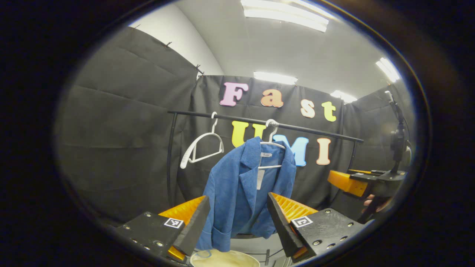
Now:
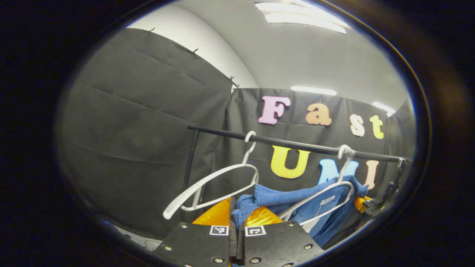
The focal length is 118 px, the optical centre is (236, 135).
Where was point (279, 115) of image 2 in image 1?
[238, 98]
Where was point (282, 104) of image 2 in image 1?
[241, 89]
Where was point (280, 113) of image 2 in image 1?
[239, 96]
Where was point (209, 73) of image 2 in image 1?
[178, 62]
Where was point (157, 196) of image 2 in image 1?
[142, 178]
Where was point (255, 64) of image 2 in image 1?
[221, 50]
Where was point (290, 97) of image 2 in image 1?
[248, 84]
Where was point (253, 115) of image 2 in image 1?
[215, 99]
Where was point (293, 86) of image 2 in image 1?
[256, 74]
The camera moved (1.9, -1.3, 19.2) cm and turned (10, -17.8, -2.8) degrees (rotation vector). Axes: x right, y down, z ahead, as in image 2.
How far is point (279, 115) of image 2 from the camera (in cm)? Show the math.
Match in image 1: (238, 98)
Lens distortion: too large to triangulate
Estimated depth ≈ 100.2 cm
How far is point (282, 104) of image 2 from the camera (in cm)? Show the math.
Match in image 1: (241, 89)
Lens distortion: too large to triangulate
Estimated depth ≈ 102.7 cm
